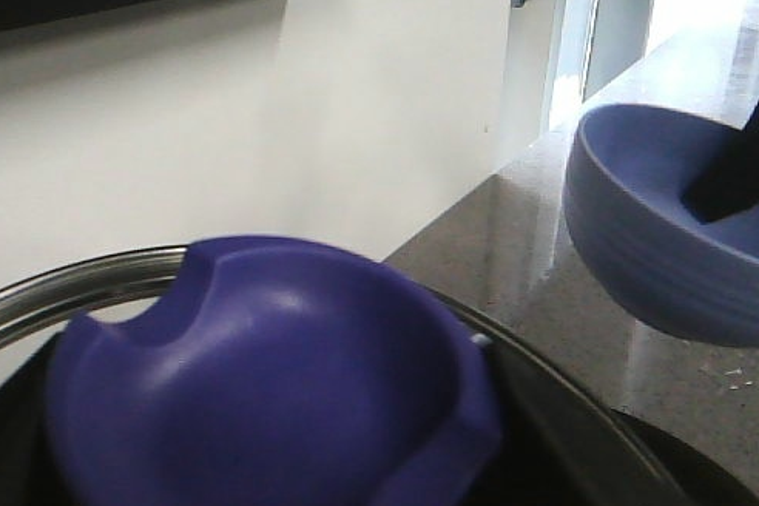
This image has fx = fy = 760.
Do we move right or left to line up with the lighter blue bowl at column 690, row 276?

right

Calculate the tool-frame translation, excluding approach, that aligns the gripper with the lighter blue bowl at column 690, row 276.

right: 173 mm / down: 78 mm

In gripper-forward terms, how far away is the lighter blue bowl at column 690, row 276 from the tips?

183 mm

